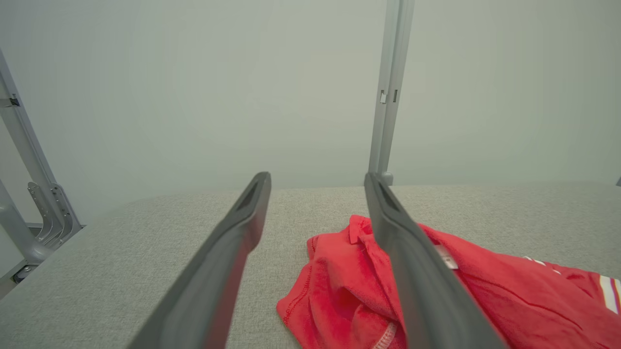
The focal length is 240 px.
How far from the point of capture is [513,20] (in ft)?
1.93

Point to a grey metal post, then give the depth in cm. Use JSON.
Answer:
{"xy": [388, 92], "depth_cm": 65.2}

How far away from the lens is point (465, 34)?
599 millimetres

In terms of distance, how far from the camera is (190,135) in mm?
656

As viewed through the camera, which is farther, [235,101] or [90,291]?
[235,101]

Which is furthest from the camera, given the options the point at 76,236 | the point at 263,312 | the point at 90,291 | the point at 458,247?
the point at 76,236

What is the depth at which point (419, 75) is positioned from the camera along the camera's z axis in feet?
2.10

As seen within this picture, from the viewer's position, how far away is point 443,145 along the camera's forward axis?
2.388 ft

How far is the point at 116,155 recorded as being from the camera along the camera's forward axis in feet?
2.18

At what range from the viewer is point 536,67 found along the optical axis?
0.64 m

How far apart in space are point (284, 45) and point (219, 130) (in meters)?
0.28

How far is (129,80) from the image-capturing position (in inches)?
23.07

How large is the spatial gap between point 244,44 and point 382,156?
49.1cm

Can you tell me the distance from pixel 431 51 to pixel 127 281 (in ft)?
2.50

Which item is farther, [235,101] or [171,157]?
[171,157]

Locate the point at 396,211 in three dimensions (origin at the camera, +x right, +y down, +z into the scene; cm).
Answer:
(3.0, 1.6, 8.3)

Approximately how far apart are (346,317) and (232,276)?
145 mm

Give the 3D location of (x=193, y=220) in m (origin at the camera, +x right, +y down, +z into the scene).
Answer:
(-0.168, 0.077, 0.340)
